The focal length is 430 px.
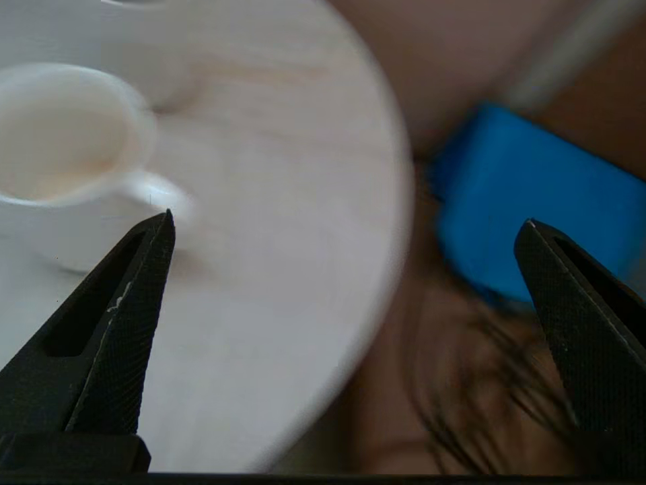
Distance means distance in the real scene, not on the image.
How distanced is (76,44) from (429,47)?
43.1 cm

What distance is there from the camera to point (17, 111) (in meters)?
0.226

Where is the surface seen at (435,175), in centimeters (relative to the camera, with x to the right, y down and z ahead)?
(19.0, -11.4, 74.1)

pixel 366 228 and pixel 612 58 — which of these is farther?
pixel 612 58

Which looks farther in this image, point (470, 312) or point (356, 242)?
point (470, 312)

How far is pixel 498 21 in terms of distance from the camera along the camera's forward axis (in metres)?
0.540

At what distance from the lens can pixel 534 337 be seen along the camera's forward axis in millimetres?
612

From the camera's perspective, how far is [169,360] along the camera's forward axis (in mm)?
267

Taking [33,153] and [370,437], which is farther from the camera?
[370,437]

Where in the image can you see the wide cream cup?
(47, 135)

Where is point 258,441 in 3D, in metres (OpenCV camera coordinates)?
(-0.038, 0.117, 0.254)

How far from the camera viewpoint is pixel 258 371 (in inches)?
10.66

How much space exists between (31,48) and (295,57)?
217 millimetres

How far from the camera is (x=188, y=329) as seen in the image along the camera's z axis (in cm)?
27.7

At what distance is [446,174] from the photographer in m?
0.709

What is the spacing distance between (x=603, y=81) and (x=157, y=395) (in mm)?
605

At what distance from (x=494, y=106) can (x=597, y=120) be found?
13.3 cm

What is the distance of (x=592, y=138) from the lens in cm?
60.8
